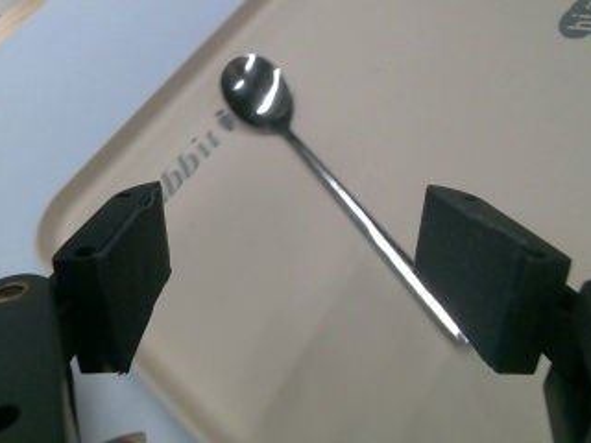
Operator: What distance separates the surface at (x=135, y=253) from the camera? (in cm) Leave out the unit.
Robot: 8.6
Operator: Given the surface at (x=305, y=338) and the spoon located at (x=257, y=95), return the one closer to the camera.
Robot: surface at (x=305, y=338)
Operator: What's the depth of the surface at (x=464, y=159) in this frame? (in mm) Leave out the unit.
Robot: 189
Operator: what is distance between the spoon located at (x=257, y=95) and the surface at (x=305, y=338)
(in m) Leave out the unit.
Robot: 0.132
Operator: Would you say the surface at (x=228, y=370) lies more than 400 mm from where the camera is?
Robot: no
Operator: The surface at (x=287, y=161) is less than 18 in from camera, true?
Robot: yes
